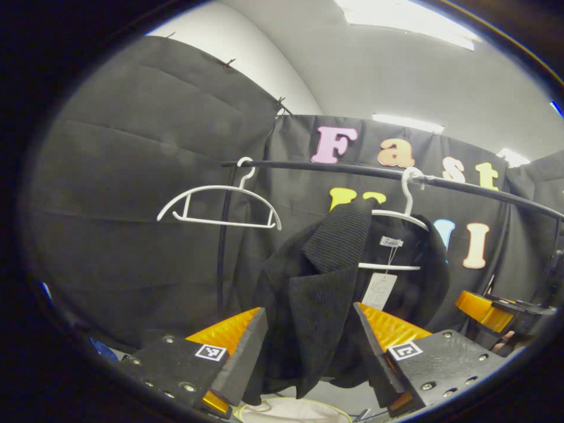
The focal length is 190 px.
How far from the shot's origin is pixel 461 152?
65.7cm

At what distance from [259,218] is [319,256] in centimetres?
104.7

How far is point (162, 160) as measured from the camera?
0.762 metres

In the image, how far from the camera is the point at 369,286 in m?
0.282

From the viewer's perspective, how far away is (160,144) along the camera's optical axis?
28.82 inches

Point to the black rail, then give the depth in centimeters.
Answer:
(342, 168), 34.5 centimeters

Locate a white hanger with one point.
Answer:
[395, 214]

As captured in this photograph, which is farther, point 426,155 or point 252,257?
point 252,257

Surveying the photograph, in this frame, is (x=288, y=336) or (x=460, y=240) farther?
(x=460, y=240)

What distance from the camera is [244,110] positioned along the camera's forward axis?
1135 mm

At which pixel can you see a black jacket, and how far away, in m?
(336, 294), 0.189 m

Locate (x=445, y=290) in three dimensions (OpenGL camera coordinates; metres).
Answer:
(0.277, -0.159, -0.204)

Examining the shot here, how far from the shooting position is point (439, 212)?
2.363ft

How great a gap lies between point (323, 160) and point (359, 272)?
107.3 centimetres

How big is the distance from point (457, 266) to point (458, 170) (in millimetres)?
605

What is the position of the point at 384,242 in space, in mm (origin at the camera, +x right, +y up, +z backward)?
(169, -60, -275)

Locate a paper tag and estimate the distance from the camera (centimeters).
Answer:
(379, 291), 28.2 centimeters

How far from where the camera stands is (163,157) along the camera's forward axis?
0.764 metres

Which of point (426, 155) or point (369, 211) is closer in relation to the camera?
point (369, 211)

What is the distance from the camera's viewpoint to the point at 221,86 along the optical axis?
92.1 centimetres

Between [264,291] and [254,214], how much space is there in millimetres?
1054
